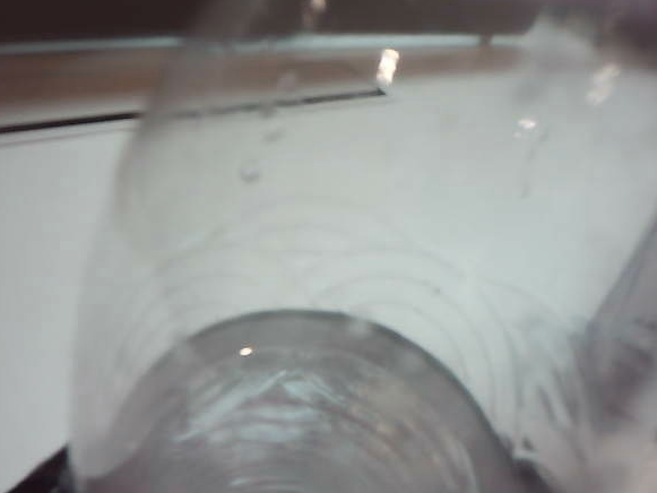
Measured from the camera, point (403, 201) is 40 cm away.
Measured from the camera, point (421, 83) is 56 cm away.
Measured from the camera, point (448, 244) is 36 cm away.
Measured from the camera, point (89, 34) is 47 cm away.
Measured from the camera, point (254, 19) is 55 cm away.
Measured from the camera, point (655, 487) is 23 cm away.
